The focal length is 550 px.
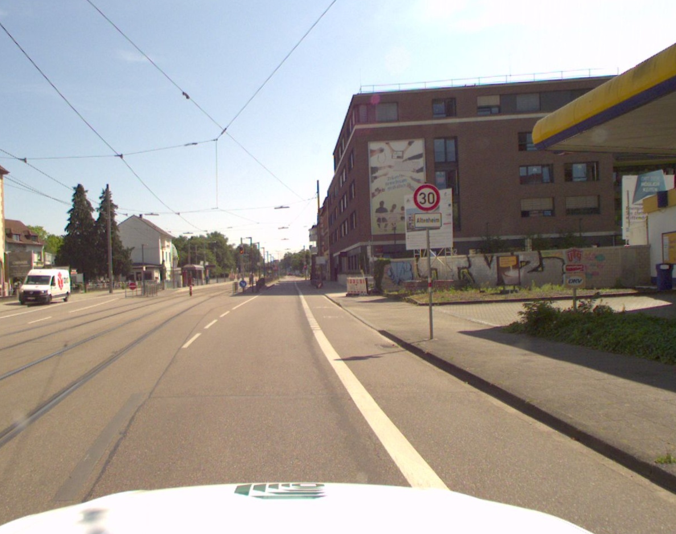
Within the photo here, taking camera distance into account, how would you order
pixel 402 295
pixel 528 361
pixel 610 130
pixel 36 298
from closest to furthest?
pixel 528 361 → pixel 610 130 → pixel 402 295 → pixel 36 298

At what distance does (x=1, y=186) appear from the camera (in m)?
45.8

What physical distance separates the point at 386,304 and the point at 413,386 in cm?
1745

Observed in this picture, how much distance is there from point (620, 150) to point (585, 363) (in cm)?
1216

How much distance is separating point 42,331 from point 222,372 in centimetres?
1059

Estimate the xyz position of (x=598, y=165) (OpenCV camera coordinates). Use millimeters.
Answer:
(22161, -8681, 51282)

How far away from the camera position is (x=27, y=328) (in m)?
18.0

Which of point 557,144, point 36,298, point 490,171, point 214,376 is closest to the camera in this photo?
point 214,376

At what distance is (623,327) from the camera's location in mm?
10120

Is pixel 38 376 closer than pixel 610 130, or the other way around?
pixel 38 376

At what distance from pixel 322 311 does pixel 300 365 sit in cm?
1380

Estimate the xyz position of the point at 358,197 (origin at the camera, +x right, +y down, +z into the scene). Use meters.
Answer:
(1.51, -6.22, 50.82)

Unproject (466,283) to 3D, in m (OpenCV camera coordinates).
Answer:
(6.44, 0.89, 29.81)

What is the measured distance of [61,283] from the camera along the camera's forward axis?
39.8 metres

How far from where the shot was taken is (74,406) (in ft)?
20.7

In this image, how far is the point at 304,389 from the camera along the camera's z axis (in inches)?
289

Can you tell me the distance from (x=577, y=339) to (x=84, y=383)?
8632 mm

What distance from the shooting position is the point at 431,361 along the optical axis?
10042 millimetres

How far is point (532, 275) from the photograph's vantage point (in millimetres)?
27452

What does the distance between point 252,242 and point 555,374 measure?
40773mm

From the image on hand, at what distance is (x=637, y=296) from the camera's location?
64.4 feet

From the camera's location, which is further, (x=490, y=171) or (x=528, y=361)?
(x=490, y=171)

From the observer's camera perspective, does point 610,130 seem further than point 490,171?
No
